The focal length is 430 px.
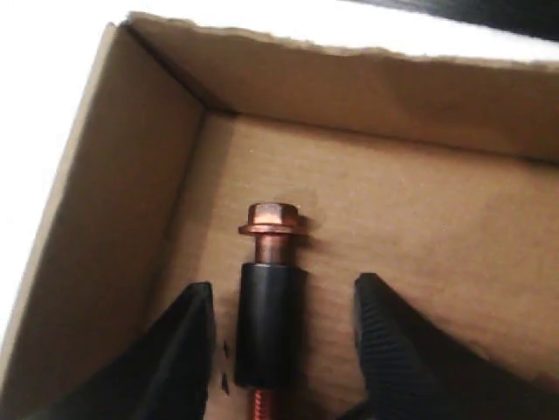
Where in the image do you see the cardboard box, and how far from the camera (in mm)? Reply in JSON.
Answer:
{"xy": [106, 220], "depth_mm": 114}

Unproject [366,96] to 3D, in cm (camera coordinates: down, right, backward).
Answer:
(-2.4, 2.2, -11.0)

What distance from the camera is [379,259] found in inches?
5.13

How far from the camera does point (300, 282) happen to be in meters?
0.126

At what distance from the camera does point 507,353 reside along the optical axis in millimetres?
118

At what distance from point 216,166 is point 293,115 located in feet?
0.107

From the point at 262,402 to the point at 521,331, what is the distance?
7.3 cm

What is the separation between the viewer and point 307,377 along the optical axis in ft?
0.420

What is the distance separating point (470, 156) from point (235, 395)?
0.336ft

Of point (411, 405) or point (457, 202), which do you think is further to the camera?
point (457, 202)

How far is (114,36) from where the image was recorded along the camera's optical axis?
10.3cm

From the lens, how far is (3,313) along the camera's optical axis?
0.493 ft

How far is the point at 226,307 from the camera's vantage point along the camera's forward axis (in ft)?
0.451

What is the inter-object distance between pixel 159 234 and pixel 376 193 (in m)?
0.072

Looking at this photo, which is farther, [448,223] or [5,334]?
[448,223]

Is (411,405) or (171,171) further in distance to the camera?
(171,171)

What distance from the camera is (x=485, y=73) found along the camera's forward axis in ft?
0.285

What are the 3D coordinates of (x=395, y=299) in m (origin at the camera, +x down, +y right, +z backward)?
(0.026, 0.027, -0.103)
